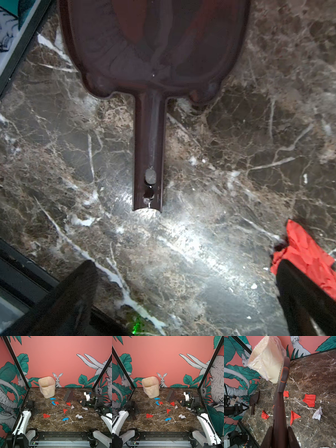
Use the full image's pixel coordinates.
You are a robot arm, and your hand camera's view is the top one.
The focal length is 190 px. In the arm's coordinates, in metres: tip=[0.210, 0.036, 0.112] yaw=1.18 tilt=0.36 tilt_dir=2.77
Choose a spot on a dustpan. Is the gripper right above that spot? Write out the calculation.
Dustpan: at (153, 43)
Spot straight below the gripper: (183, 203)
Gap right in the image ≈ -0.026 m
Gap up in the image ≈ 0.145 m
Image right, in the arm's axes = (cos(yaw), sin(yaw)) = (cos(1.18), sin(1.18)) = (0.381, 0.925)
Image up, in the arm's axes = (-sin(yaw), cos(yaw)) = (-0.925, 0.381)
Move = gap right × image right + gap up × image up = -0.026 × (0.381, 0.925) + 0.145 × (-0.925, 0.381) = (-0.144, 0.031) m
Goal = tip + move = (0.210, 0.036) + (-0.144, 0.031) = (0.066, 0.067) m
Distance to move = √((-0.144)² + 0.031²) = 0.147 m
Lined up (within 0.02 m)? 0.147 ≥ 0.02, so no
